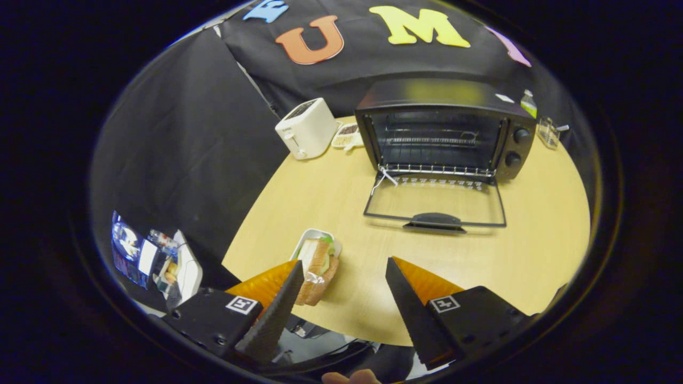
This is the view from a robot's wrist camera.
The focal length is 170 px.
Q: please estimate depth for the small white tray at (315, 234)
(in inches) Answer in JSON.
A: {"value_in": 12.4}
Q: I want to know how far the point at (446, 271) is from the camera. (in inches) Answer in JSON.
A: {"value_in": 8.6}
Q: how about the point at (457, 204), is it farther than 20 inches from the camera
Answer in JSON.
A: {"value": false}
